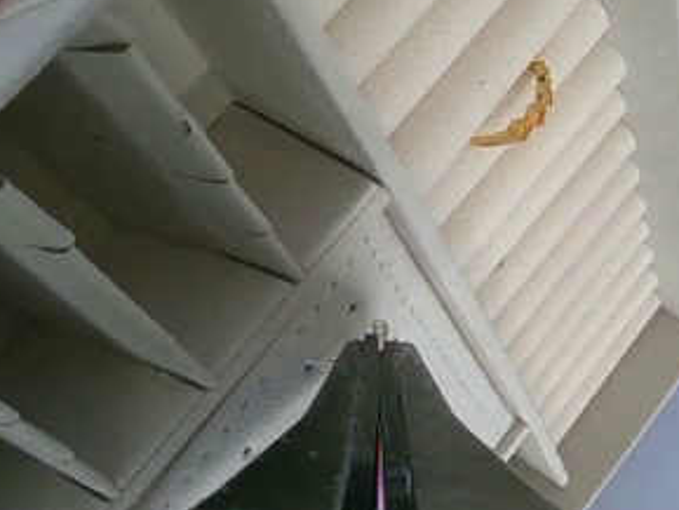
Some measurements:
How big is the depth gap between the perforated panel @ 294,386 and the spot at pixel 287,497? Reply in plain English. Answer: Just about 66 millimetres.
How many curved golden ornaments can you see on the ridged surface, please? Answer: Just one.
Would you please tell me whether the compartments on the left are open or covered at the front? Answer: They are open at the front.
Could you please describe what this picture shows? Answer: A dark gripper points toward a pale piece of furniture with open compartments, a surface dotted with small holes, and a ridged section bearing a curved golden ornament.
Which has the larger distance to the camera, the spot at pixel 306,492 or the spot at pixel 276,121? Reply in plain English. Answer: The spot at pixel 276,121 is farther.
